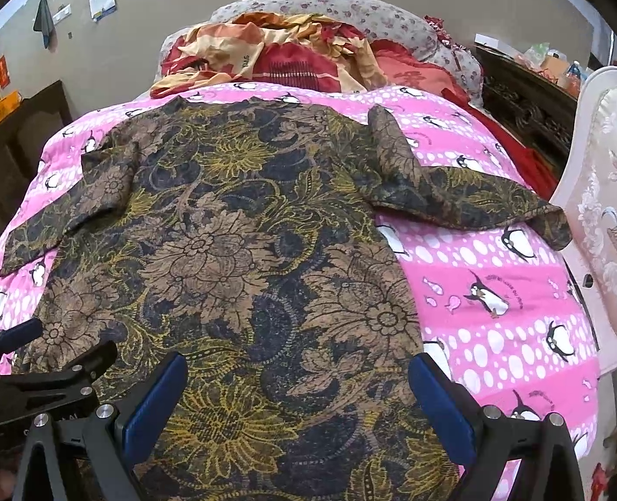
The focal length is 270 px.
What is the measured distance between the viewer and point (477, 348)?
194 mm

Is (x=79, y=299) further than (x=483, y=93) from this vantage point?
No

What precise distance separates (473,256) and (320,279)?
0.602 feet

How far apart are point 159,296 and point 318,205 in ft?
0.62

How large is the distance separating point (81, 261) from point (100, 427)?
0.29 m

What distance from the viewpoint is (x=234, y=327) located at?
0.20m

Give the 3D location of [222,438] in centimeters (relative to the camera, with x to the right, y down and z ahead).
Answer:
(-5.6, 12.2, 13.6)

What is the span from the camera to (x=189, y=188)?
0.30 metres

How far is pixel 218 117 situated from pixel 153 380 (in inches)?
15.04

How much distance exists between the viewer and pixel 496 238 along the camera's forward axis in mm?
268

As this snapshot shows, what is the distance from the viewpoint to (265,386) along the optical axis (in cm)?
16.8

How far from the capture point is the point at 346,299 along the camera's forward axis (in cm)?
21.1

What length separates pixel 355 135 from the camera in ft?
1.18

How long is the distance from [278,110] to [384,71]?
617 millimetres

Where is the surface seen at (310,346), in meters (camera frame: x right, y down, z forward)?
(0.002, 0.071, 0.187)

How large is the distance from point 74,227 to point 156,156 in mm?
160

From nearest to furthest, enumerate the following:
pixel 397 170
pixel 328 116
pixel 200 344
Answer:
pixel 200 344, pixel 397 170, pixel 328 116

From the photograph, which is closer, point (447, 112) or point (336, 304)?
point (336, 304)

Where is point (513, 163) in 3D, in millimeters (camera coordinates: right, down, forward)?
(439, -199, 426)

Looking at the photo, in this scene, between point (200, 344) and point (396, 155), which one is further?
point (396, 155)

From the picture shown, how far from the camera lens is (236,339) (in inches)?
7.60

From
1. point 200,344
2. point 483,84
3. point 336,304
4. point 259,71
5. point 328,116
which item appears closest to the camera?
point 200,344

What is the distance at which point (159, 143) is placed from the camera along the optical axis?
1.128ft
